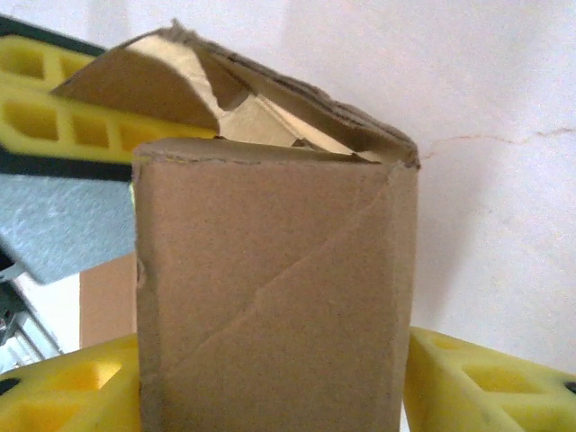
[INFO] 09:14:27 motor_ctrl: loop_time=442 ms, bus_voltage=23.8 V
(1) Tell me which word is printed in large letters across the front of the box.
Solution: There is no printing on the front of the box; it is plain with a diagonal crease.
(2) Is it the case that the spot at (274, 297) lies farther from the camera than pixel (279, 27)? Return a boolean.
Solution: False
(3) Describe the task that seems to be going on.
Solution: The gripper seems to be handling an open cardboard box.
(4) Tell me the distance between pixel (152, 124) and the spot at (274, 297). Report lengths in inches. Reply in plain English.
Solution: Approximately 2.6in.
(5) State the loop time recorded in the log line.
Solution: 442 ms
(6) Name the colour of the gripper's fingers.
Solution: Yellow, with some black
